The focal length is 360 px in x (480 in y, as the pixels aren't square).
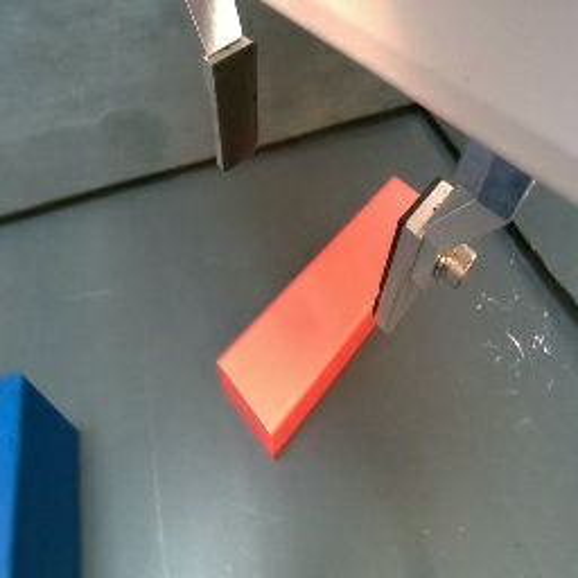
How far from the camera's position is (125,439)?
0.182 m

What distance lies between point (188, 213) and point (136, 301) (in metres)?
0.064

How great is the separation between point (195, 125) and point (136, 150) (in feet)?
0.149

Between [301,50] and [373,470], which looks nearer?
[373,470]

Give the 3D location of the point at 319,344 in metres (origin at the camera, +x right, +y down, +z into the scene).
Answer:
(0.019, 0.020, 0.177)

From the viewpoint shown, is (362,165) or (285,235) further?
(362,165)

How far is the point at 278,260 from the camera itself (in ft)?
0.774

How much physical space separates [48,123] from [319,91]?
200 mm

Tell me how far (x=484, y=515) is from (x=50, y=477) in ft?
0.636

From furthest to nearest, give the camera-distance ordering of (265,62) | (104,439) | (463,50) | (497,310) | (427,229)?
(265,62)
(497,310)
(104,439)
(427,229)
(463,50)

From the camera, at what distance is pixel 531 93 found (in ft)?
0.187

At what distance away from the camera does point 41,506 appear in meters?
0.136

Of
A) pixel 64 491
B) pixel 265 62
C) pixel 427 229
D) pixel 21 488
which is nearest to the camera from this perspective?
pixel 427 229

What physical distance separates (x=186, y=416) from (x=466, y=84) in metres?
0.168

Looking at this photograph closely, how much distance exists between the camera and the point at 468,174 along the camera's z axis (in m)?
0.092

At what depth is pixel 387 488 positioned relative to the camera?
170mm

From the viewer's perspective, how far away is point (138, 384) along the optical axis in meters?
0.195

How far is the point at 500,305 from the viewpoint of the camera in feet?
0.718

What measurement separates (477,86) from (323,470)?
14.7cm

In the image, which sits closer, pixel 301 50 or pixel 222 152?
pixel 222 152

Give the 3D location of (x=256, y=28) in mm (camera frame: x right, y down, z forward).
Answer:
(-20, -149, 265)

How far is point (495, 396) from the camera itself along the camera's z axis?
19.2 centimetres

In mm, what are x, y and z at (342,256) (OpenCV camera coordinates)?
(34, -15, 204)
